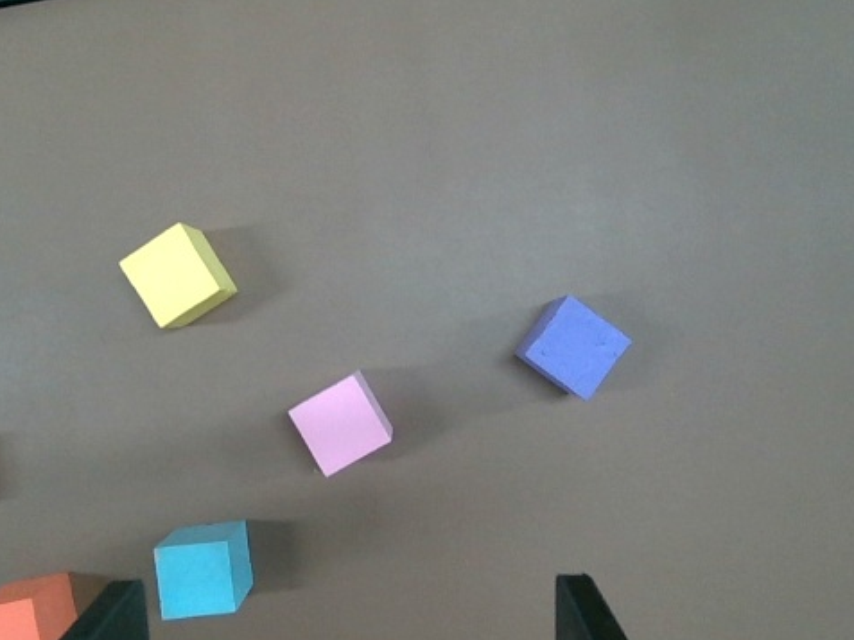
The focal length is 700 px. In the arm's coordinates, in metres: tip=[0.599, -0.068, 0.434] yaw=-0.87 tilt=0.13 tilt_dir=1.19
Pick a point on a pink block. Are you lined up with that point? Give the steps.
Pink block: at (341, 423)
Going straight down, the gripper lands at: (413, 401)
Offset right in the picture ≈ -0.054 m
Offset up in the picture ≈ -0.011 m
Picture right, in the arm's axes = (cos(yaw), sin(yaw)) = (cos(-0.87), sin(-0.87)) = (0.645, -0.764)
Picture up, in the arm's axes = (-sin(yaw), cos(yaw)) = (0.764, 0.645)
Move = offset right × picture right + offset up × picture up = -0.054 × (0.645, -0.764) + (-0.011) × (0.764, 0.645) = (-0.043, 0.034) m
Target = tip + move = (0.599, -0.068) + (-0.043, 0.034) = (0.556, -0.034) m
Length of the move = √((-0.043)² + 0.034²) = 0.055 m
Lined up (within 0.02 m)? 0.055 ≥ 0.02, so no
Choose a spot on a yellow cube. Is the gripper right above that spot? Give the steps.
Yellow cube: at (176, 275)
Going straight down, the gripper lands at: (413, 401)
Offset right in the picture ≈ -0.183 m
Offset up in the picture ≈ 0.107 m
Picture right, in the arm's axes = (cos(yaw), sin(yaw)) = (cos(-0.87), sin(-0.87)) = (0.645, -0.764)
Picture up, in the arm's axes = (-sin(yaw), cos(yaw)) = (0.764, 0.645)
Move = offset right × picture right + offset up × picture up = -0.183 × (0.645, -0.764) + 0.107 × (0.764, 0.645) = (-0.036, 0.209) m
Target = tip + move = (0.599, -0.068) + (-0.036, 0.209) = (0.563, 0.141) m
Length of the move = √((-0.036)² + 0.209²) = 0.212 m
Lined up (within 0.02 m)? 0.212 ≥ 0.02, so no
